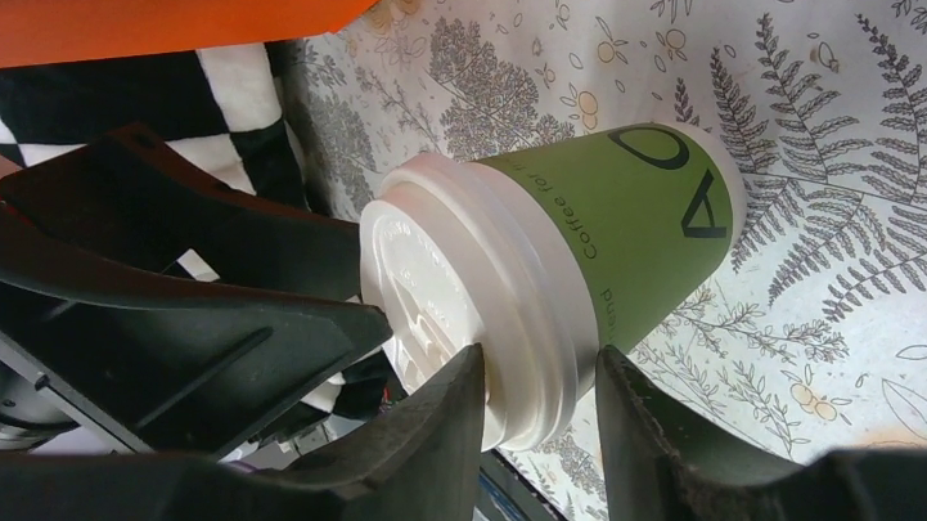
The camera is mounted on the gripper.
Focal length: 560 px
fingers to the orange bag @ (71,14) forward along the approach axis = 15 centimetres
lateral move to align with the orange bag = 19 centimetres to the left
